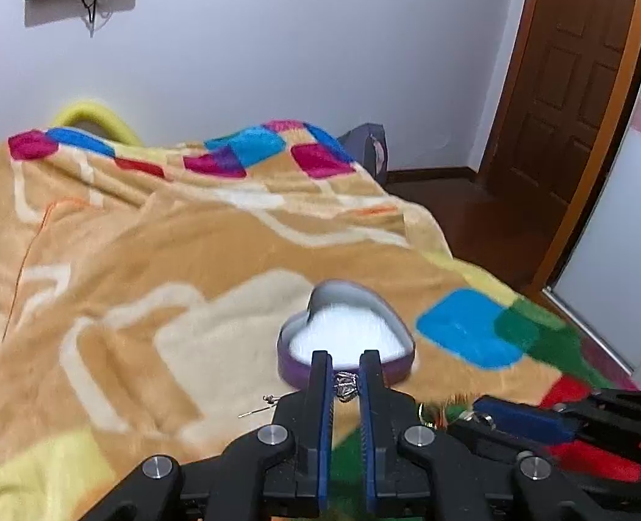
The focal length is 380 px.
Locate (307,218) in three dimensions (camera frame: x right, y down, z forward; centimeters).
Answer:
(-1.7, -5.1, 45.6)

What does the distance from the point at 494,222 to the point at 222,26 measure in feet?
5.180

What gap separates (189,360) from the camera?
0.270m

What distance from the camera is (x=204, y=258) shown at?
1.134ft

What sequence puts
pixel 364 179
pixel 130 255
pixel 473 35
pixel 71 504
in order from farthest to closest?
pixel 473 35, pixel 364 179, pixel 130 255, pixel 71 504

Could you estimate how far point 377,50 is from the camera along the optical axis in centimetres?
147.7

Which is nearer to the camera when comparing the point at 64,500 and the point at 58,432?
the point at 64,500

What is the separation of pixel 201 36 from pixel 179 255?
1.175 m

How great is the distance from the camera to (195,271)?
335 mm

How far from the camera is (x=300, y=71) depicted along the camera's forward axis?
1.400 m

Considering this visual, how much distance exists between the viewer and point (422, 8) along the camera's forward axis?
1412 millimetres

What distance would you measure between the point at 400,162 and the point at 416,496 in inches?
79.07

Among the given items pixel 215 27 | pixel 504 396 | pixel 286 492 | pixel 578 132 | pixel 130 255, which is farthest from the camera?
pixel 578 132

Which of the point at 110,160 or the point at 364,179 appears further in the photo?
the point at 364,179

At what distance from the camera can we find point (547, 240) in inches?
67.93

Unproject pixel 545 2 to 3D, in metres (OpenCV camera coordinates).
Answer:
(1.153, -1.385, 1.364)

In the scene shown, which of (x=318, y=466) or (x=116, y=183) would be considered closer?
(x=318, y=466)

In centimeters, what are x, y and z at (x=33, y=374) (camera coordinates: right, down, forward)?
(-23.9, 9.1, 23.1)

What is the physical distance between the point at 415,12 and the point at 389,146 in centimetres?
70.6

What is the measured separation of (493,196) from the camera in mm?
2074

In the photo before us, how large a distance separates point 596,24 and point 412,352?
1947mm

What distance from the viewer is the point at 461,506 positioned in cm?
5.4

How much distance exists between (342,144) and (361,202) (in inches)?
37.67
